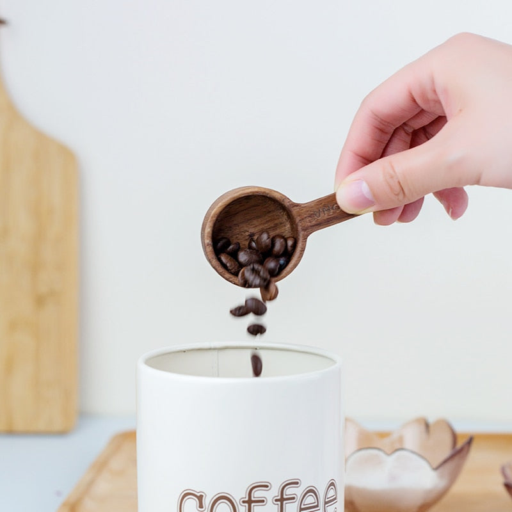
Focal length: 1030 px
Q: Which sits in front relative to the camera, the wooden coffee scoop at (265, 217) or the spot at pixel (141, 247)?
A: The wooden coffee scoop at (265, 217)
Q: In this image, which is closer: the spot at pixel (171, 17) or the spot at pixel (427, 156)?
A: The spot at pixel (427, 156)
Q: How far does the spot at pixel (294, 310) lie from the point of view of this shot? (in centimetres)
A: 67.8 cm
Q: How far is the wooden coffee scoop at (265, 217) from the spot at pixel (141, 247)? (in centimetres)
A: 22.7 cm
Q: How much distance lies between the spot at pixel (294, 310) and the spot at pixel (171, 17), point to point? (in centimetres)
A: 20.6 cm
